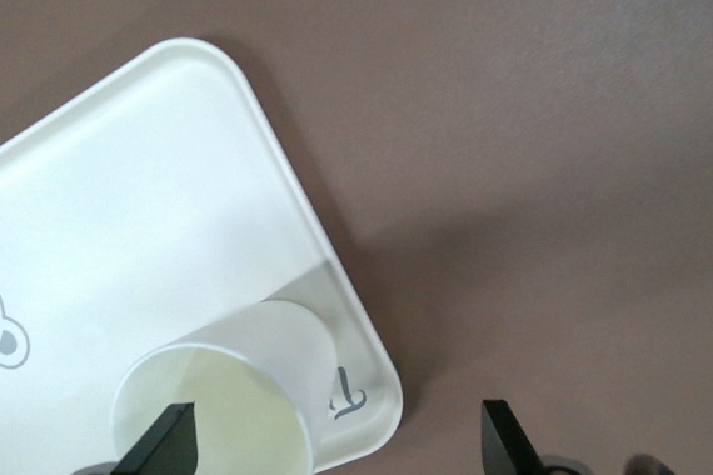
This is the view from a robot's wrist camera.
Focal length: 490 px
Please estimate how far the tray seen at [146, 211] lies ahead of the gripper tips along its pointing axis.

3.4 in

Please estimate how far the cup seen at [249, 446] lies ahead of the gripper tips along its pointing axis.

1.0 in

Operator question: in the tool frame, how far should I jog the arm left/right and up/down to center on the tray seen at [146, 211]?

left: 3.9 in, up: 2.4 in

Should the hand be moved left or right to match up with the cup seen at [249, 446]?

left

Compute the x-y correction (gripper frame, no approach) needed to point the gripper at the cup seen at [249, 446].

left: 1.5 in, down: 1.1 in

